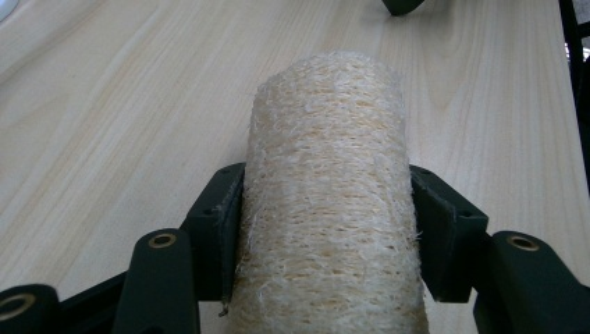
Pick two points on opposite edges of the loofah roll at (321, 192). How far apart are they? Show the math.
True size ≈ 3.7 cm
Endpoints: (245, 192), (409, 192)
Size in the image = 409 - 245 = 164 px
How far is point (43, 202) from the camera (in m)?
0.114
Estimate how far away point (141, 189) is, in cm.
12.0
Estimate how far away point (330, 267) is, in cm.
5.3
